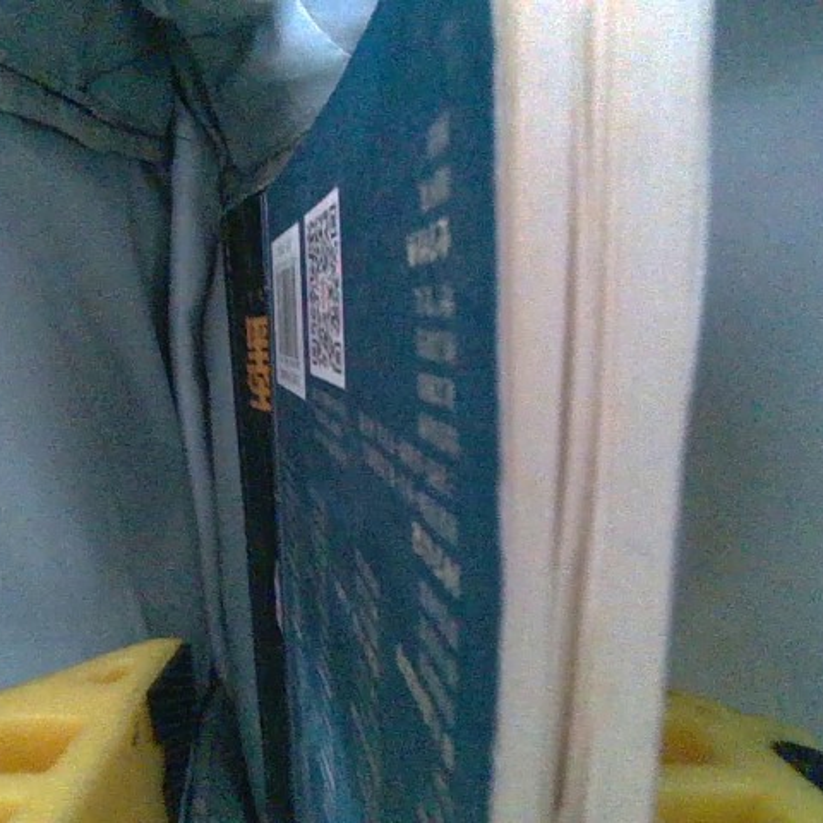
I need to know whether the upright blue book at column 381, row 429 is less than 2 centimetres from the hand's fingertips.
No
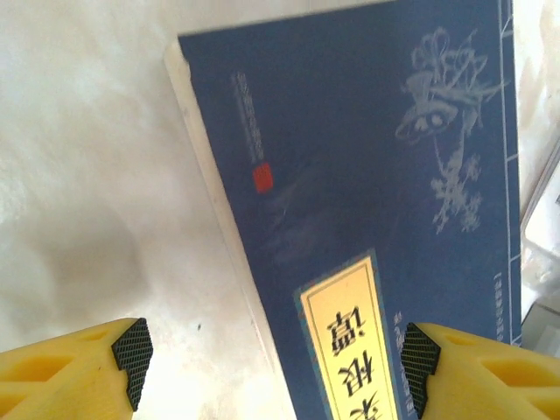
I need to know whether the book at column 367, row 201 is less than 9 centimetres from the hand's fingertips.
Yes
